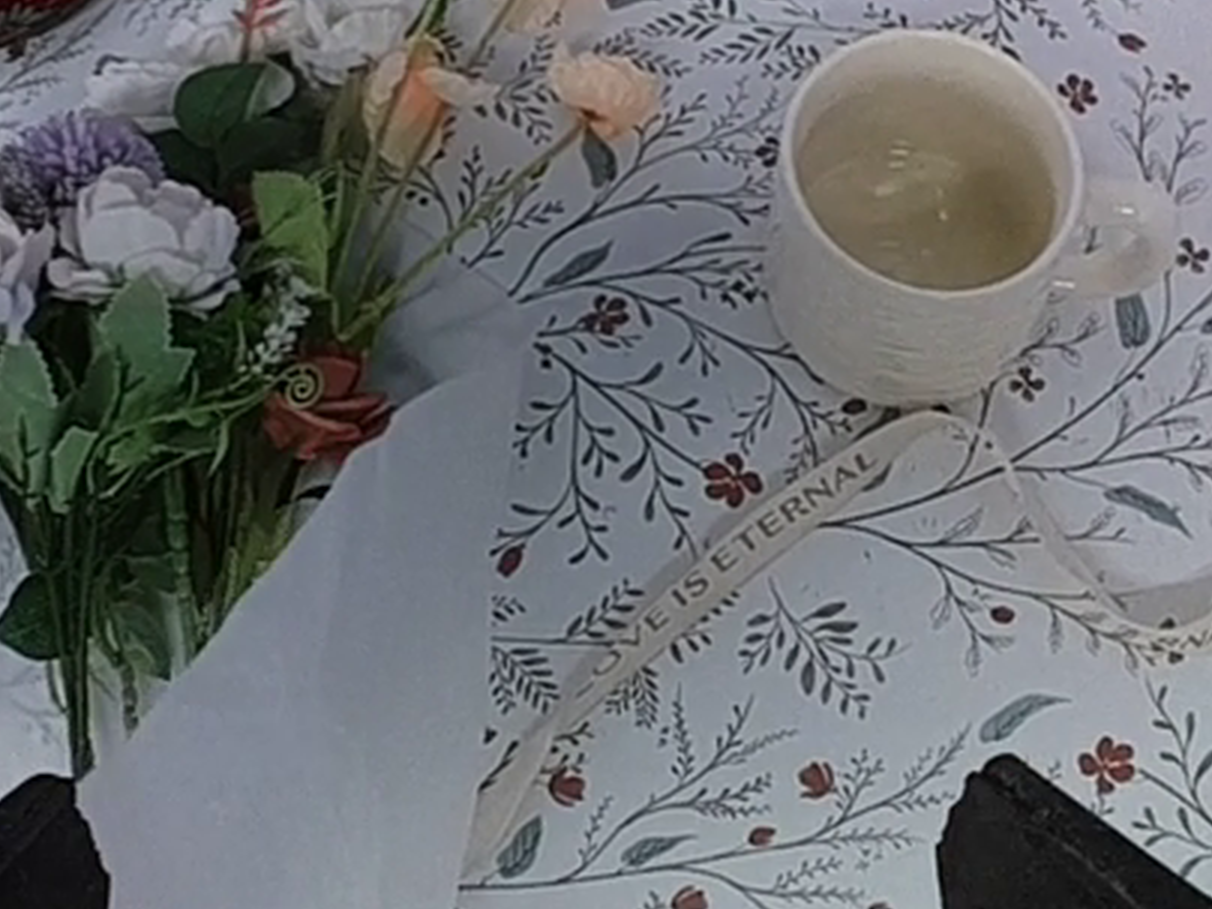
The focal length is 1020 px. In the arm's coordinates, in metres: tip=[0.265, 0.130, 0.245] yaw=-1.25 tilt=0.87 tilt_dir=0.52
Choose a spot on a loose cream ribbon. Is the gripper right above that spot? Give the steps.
Loose cream ribbon: at (838, 487)
Spot straight below the gripper: (692, 756)
Error right in the picture ≈ 0.054 m
Error up in the picture ≈ 0.082 m
Picture right, in the arm's axes = (cos(yaw), sin(yaw)) = (cos(-1.25), sin(-1.25)) = (0.315, -0.949)
Picture up, in the arm's axes = (-sin(yaw), cos(yaw)) = (0.949, 0.315)
Move = error right × picture right + error up × picture up = 0.054 × (0.315, -0.949) + 0.082 × (0.949, 0.315) = (0.095, -0.025) m
Goal = tip + move = (0.265, 0.130) + (0.095, -0.025) = (0.360, 0.105) m
Distance to move = √(0.095² + (-0.025)²) = 0.098 m
Lined up (within 0.02 m)? 0.098 ≥ 0.02, so no
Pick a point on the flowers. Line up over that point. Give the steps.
Flowers: at (178, 292)
Spot straight below the gripper: (692, 756)
Error right in the picture ≈ -0.129 m
Error up in the picture ≈ 0.132 m
Picture right, in the arm's axes = (cos(yaw), sin(yaw)) = (cos(-1.25), sin(-1.25)) = (0.315, -0.949)
Picture up, in the arm's axes = (-sin(yaw), cos(yaw)) = (0.949, 0.315)
Move = error right × picture right + error up × picture up = -0.129 × (0.315, -0.949) + 0.132 × (0.949, 0.315) = (0.085, 0.164) m
Goal = tip + move = (0.265, 0.130) + (0.085, 0.164) = (0.350, 0.294) m
Distance to move = √(0.085² + 0.164²) = 0.185 m
Lined up before the move (within 0.02 m)? 0.185 ≥ 0.02, so no
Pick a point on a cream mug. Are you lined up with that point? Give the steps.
Cream mug: at (940, 217)
Spot straight below the gripper: (692, 756)
Error right in the picture ≈ 0.103 m
Error up in the picture ≈ 0.173 m
Picture right, in the arm's axes = (cos(yaw), sin(yaw)) = (cos(-1.25), sin(-1.25)) = (0.315, -0.949)
Picture up, in the arm's axes = (-sin(yaw), cos(yaw)) = (0.949, 0.315)
Move = error right × picture right + error up × picture up = 0.103 × (0.315, -0.949) + 0.173 × (0.949, 0.315) = (0.197, -0.043) m
Goal = tip + move = (0.265, 0.130) + (0.197, -0.043) = (0.462, 0.087) m
Distance to move = √(0.197² + (-0.043)²) = 0.202 m
Lined up (within 0.02 m)? 0.202 ≥ 0.02, so no
